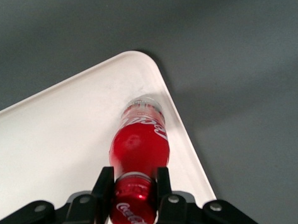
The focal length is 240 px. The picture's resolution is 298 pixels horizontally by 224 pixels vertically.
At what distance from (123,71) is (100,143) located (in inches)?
3.92

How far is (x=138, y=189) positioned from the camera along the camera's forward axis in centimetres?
13.7

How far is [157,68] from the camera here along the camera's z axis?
298 millimetres

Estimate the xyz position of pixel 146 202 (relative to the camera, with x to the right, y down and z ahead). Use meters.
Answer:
(-0.001, 0.049, 0.136)

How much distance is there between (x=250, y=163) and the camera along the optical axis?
32.8cm

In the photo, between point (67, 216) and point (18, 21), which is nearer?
point (67, 216)

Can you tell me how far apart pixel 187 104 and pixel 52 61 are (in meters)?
0.180

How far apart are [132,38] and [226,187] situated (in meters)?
0.235

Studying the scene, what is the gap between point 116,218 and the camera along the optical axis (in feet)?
0.446

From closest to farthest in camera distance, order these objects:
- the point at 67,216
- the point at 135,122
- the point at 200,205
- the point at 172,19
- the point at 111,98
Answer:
the point at 67,216
the point at 135,122
the point at 172,19
the point at 111,98
the point at 200,205

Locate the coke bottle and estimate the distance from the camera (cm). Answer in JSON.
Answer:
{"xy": [138, 144], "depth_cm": 18.9}

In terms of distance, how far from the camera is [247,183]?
1.098 ft

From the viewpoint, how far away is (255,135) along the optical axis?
319mm

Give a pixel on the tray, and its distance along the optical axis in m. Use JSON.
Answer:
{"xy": [38, 142], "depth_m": 0.325}

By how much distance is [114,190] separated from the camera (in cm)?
14.0

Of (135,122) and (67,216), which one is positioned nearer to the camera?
(67,216)

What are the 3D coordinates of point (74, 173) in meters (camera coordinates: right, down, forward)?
(-0.102, 0.084, 0.334)

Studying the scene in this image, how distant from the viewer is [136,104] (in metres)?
0.280
